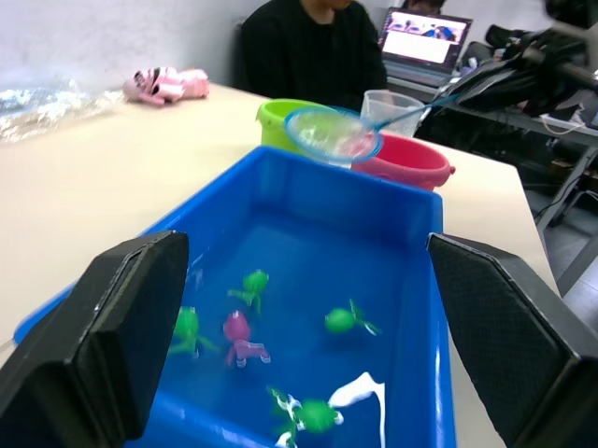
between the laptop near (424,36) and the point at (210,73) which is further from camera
The laptop near (424,36)
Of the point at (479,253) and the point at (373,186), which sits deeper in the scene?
The point at (373,186)
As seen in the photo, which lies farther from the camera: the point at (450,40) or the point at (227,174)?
The point at (450,40)
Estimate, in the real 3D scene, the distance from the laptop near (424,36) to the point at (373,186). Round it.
131 cm
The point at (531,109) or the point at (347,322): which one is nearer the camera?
The point at (347,322)
